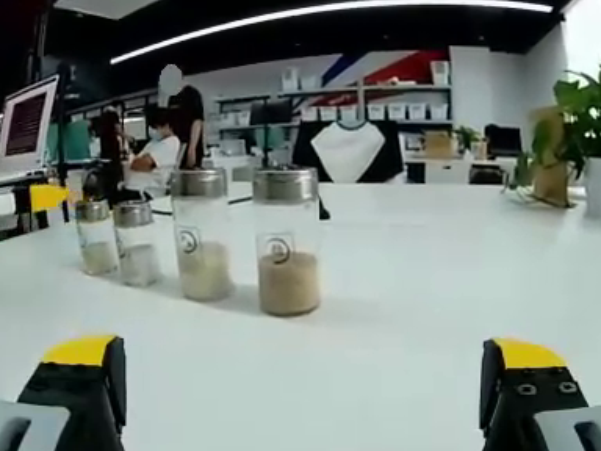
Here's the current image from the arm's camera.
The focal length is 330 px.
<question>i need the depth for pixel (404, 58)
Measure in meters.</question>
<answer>4.34 metres</answer>
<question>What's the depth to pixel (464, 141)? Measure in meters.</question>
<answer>2.76 metres</answer>
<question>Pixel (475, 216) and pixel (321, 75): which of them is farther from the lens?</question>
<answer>pixel (321, 75)</answer>
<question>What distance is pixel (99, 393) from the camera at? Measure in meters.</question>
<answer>0.07 metres</answer>
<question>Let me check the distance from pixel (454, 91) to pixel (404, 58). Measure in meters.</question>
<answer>0.90 metres</answer>
